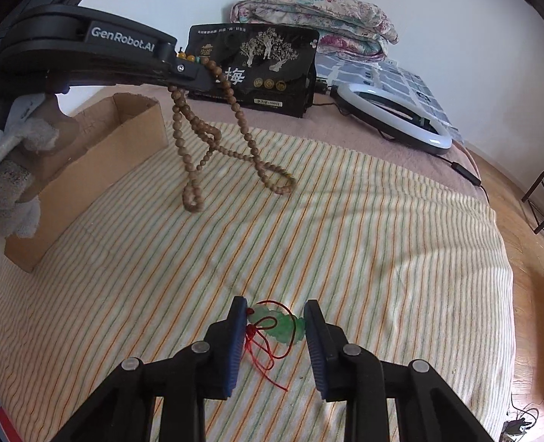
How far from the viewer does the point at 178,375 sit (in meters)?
0.06

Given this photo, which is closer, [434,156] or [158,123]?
[158,123]

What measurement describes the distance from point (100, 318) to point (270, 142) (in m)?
0.27

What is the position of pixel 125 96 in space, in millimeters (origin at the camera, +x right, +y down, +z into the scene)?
(-226, -201, 275)

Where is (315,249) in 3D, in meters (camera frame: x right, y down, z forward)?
(0.036, 0.024, 0.193)

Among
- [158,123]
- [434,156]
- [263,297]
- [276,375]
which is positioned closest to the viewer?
[276,375]

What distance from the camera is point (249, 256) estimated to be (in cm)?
18.7

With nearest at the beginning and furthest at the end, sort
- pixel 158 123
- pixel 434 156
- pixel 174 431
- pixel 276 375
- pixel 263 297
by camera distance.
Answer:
1. pixel 174 431
2. pixel 276 375
3. pixel 263 297
4. pixel 158 123
5. pixel 434 156

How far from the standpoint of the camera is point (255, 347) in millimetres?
144

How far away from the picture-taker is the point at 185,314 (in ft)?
0.50

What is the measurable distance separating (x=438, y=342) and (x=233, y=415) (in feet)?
0.57

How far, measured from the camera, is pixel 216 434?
0.332 feet

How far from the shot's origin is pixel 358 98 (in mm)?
345

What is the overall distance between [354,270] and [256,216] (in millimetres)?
97

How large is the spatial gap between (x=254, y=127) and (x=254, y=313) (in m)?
0.26

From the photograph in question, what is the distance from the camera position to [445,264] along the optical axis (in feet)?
0.62

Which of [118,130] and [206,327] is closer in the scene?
[206,327]

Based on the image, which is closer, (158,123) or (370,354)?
(370,354)

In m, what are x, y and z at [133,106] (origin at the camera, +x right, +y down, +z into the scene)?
(-0.204, -0.177, 0.277)

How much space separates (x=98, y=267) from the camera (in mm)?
168

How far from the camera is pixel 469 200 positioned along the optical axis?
25.7 cm

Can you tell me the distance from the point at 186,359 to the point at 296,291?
11.6cm

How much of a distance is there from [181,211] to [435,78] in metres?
1.64
